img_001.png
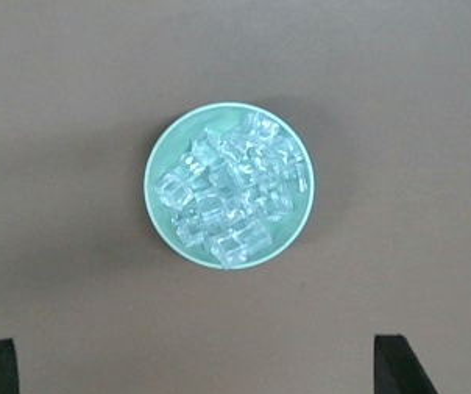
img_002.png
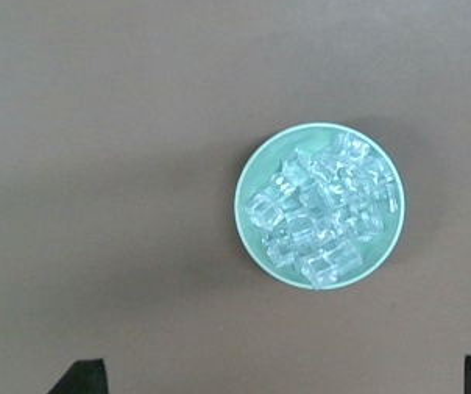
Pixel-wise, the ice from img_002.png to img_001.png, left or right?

left

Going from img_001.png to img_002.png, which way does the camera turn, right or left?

left

